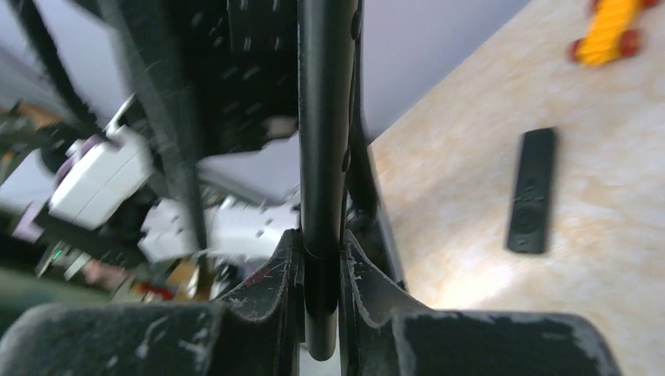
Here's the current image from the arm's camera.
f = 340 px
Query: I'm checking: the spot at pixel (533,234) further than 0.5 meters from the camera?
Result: No.
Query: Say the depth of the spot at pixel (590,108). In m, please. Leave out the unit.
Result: 0.374
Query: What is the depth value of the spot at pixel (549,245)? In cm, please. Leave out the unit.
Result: 34.7
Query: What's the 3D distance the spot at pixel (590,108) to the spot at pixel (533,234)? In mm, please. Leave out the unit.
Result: 160
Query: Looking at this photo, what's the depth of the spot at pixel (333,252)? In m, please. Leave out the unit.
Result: 0.110
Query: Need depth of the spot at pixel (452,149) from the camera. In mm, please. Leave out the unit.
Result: 504
